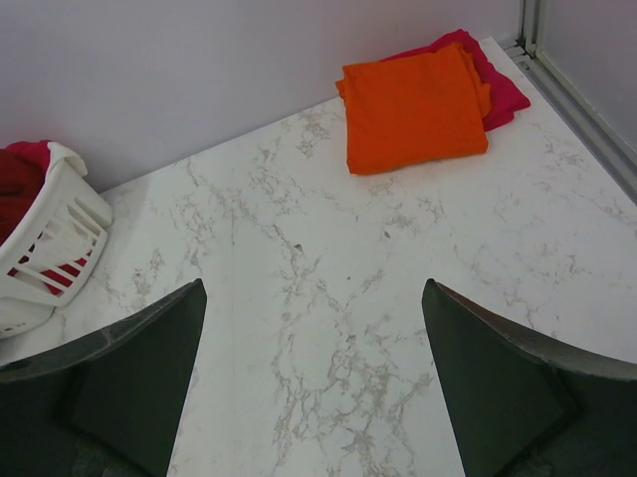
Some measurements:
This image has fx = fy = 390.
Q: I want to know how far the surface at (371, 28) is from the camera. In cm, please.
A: roughly 65 centimetres
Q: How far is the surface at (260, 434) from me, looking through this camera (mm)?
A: roughly 445 millimetres
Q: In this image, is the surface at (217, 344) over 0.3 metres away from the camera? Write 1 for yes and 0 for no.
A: 1
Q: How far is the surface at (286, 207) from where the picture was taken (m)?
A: roughly 0.63 metres
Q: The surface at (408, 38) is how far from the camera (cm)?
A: roughly 67 centimetres
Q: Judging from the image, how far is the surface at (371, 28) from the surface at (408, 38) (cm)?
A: roughly 7 centimetres
